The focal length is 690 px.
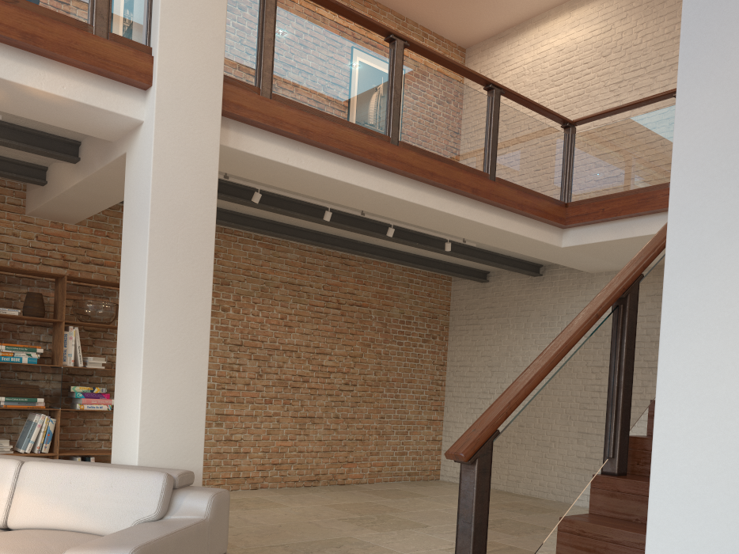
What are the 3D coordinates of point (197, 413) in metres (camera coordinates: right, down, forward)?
(-1.12, 0.88, 4.39)

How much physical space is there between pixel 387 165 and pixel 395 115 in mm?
432

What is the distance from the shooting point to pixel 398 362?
31.5 ft

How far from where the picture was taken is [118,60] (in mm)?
4396

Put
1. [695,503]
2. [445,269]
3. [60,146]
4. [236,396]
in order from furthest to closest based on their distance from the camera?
1. [445,269]
2. [236,396]
3. [60,146]
4. [695,503]

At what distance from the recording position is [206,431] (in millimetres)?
7652

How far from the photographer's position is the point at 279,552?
4919 millimetres

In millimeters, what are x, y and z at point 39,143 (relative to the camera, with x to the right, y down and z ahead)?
(-2462, -972, 5398)

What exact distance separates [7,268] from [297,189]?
2.75 metres

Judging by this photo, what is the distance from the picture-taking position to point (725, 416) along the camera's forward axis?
60.9 inches

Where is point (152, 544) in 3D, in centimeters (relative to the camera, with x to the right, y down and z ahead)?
(-98, 119, 292)

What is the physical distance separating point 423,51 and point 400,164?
1036 mm

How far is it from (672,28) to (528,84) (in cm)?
197

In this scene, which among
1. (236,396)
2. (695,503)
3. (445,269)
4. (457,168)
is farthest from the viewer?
(445,269)

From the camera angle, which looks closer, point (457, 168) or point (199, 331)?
point (199, 331)

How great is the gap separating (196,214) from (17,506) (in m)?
2.06

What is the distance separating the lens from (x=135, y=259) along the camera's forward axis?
444 centimetres

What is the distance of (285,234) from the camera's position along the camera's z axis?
7.75 m

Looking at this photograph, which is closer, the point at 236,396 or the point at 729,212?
the point at 729,212

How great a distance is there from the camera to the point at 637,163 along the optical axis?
684 cm

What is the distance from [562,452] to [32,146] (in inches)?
174

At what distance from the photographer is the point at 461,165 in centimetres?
633

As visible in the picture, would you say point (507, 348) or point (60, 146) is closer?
point (60, 146)
